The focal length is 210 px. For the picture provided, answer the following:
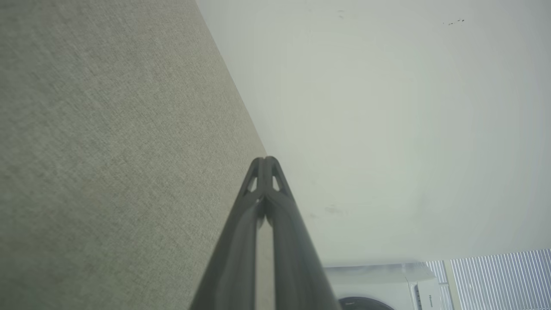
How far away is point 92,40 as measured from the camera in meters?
0.152

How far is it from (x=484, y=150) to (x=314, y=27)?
74.6 cm

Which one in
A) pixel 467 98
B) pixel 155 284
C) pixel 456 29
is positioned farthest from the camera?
pixel 467 98

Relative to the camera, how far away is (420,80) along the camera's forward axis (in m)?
0.595

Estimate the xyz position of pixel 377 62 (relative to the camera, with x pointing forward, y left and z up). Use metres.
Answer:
(0.570, -0.281, 0.233)

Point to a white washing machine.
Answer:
(387, 286)

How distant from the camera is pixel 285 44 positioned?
55.3cm

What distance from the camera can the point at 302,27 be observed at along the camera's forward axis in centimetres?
52.8

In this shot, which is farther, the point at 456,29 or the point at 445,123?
the point at 445,123

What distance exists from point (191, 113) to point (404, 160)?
0.778 metres

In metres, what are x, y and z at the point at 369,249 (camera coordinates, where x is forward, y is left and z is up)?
(1.097, -0.502, -0.537)

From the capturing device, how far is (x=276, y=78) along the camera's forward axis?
0.604 meters

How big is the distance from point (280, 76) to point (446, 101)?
1.687 ft

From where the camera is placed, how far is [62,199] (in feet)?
0.387

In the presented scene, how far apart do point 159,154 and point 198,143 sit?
0.059m

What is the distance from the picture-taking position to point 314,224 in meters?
1.003

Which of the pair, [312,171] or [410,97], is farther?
[312,171]

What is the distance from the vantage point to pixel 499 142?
27.48 inches
